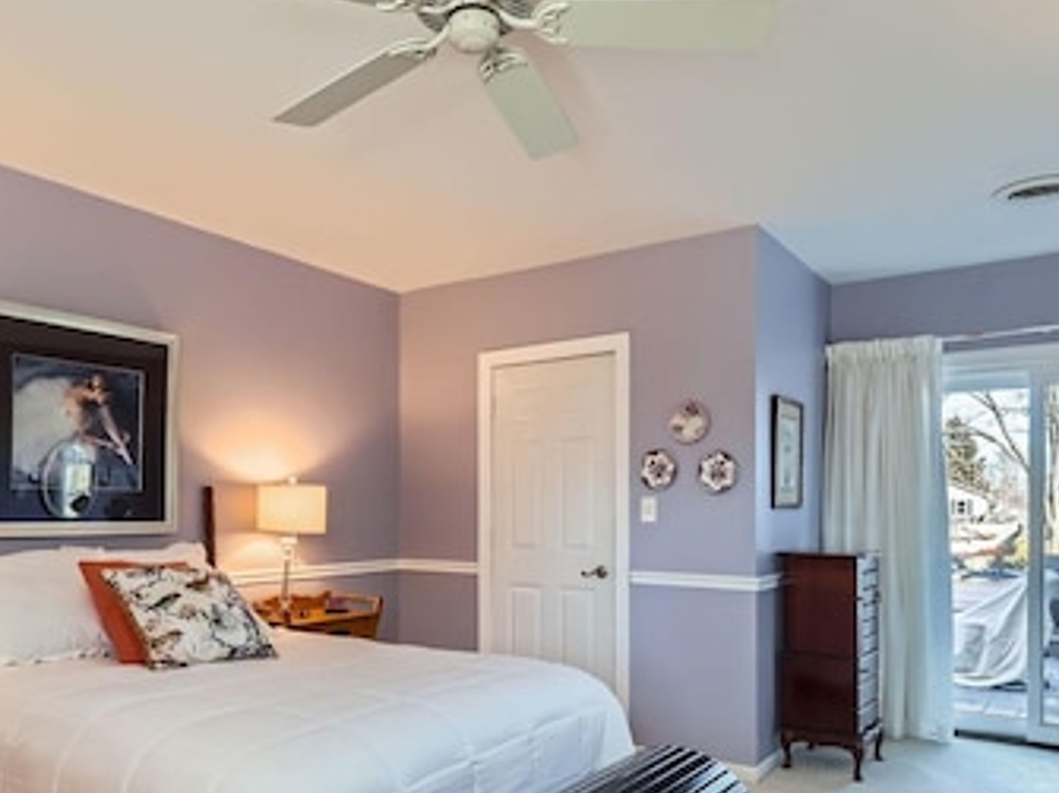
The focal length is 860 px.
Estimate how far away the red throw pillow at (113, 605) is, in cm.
283.0
